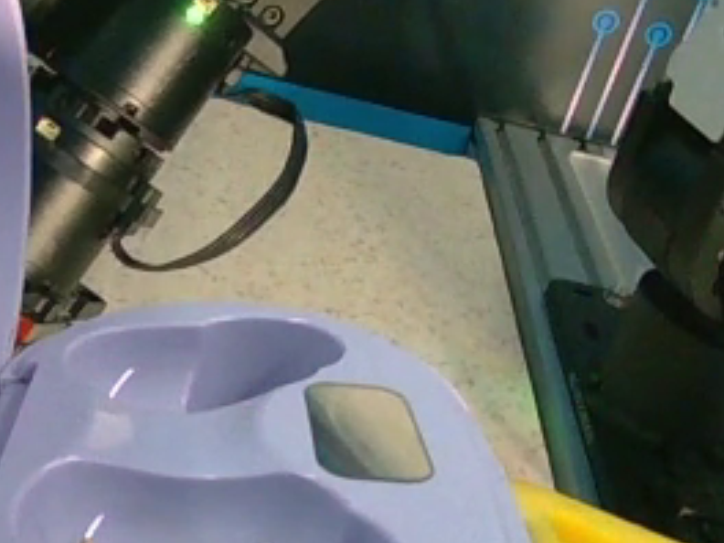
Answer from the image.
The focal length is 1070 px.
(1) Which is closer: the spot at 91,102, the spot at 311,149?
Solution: spot at 91,102
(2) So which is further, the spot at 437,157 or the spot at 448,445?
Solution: spot at 437,157
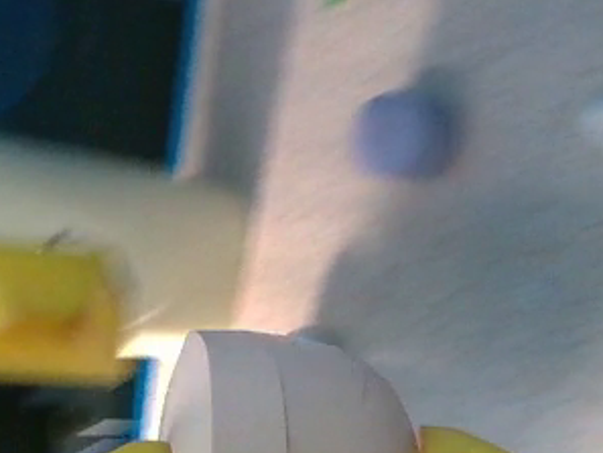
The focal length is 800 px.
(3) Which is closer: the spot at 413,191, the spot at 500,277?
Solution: spot at 500,277
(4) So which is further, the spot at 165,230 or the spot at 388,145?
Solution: spot at 165,230
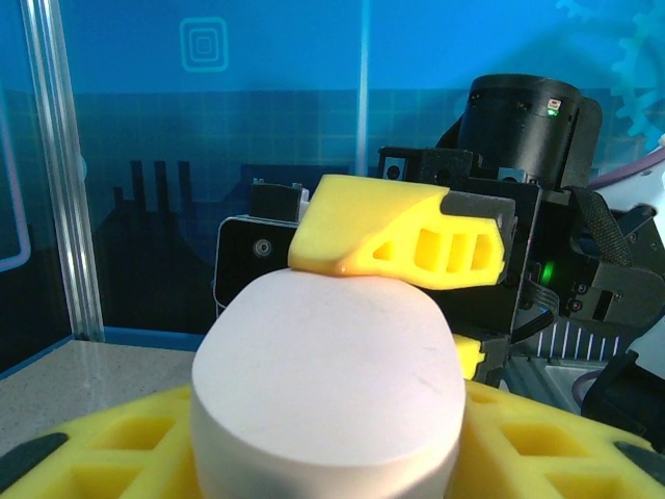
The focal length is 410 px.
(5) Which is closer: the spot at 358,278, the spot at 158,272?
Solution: spot at 358,278
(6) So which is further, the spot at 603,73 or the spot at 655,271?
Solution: spot at 603,73
